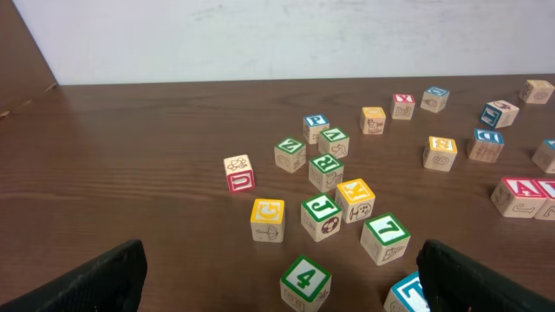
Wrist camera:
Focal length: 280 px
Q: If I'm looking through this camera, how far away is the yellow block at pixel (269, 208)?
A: Approximately 27.6 cm.
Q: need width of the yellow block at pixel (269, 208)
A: Approximately 3.0 cm.
